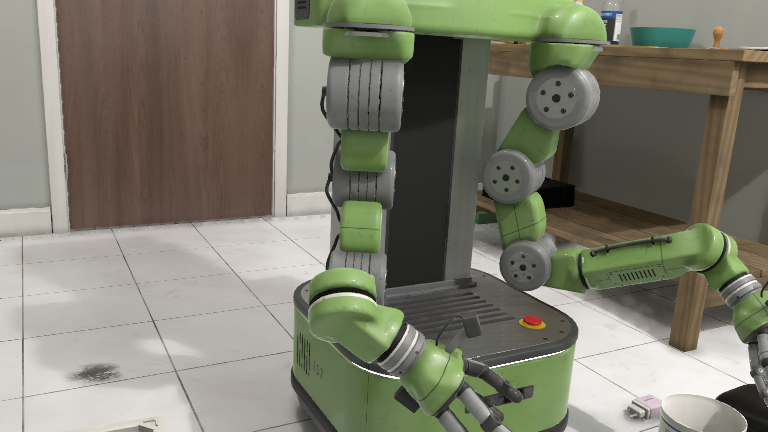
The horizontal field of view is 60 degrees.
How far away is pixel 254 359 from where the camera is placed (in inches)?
61.04

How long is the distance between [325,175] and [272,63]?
532mm

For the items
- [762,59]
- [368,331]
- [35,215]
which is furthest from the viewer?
[35,215]

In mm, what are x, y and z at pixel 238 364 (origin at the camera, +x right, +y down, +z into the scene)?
(-334, 341, 1522)

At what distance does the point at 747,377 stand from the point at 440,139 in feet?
3.25

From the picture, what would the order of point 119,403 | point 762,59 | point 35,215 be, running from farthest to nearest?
point 35,215 > point 762,59 > point 119,403

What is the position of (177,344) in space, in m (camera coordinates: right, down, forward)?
(-0.500, 0.311, 1.606)

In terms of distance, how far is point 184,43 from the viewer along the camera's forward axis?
2509 millimetres

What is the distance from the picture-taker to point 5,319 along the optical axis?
169.4 centimetres

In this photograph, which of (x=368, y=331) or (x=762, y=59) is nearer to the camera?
(x=368, y=331)

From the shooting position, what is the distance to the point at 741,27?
2.14m

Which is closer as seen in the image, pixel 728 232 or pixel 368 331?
pixel 368 331

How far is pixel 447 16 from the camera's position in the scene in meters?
1.03

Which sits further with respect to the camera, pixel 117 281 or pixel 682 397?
pixel 117 281

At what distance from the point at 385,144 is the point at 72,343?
1016mm

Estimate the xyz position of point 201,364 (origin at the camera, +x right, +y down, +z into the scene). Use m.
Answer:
(-0.417, 0.339, 1.513)

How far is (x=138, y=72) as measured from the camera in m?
2.46

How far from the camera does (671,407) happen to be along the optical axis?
97.3cm

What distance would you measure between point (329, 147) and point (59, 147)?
1059 millimetres

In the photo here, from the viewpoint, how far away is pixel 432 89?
4.017 feet

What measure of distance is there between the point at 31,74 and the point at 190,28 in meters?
0.58

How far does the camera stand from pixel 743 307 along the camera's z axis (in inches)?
41.32

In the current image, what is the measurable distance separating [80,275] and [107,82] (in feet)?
2.55
